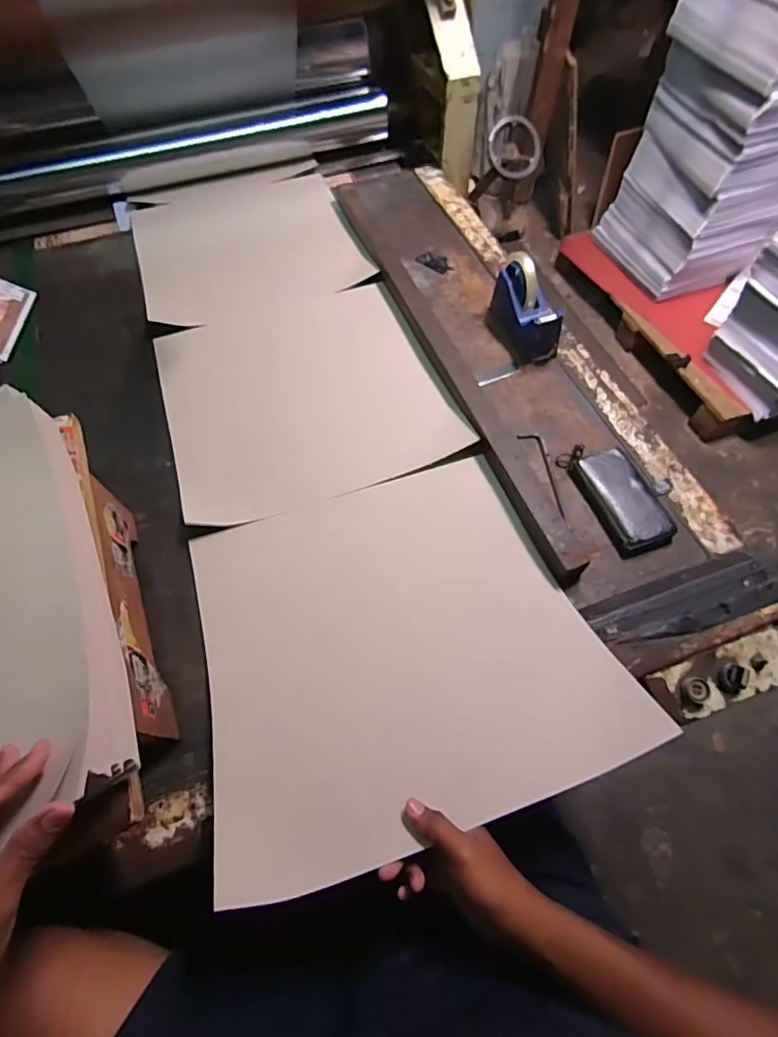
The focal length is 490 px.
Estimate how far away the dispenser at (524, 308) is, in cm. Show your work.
Edge pixels: (501, 269), (550, 359)
Actual size: about 17.8 cm
Apparent size = sqrt((550 - 501)^2 + (359 - 269)^2) = 102 px
Depth = focal length * actual size / apparent size = 490 * 17.8 / 102 = 85.5 cm
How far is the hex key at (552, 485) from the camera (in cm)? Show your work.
Edge pixels: (518, 434), (570, 528)
Actual size: about 16.1 cm
Apparent size = sqrt((570 - 518)^2 + (528 - 434)^2) = 107 px
Depth = focal length * actual size / apparent size = 490 * 16.1 / 107 = 73.7 cm
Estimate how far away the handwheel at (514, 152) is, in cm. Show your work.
Edge pixels: (514, 114), (514, 181)
Actual size: about 15.2 cm
Apparent size = 181 - 114 = 67 px
Depth = focal length * actual size / apparent size = 490 * 15.2 / 67 = 111.2 cm
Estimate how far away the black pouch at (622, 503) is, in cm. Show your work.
Edge pixels: (594, 453), (655, 549)
Actual size: about 16.0 cm
Apparent size = sqrt((655 - 594)^2 + (549 - 453)^2) = 114 px
Depth = focal length * actual size / apparent size = 490 * 16.0 / 114 = 68.8 cm
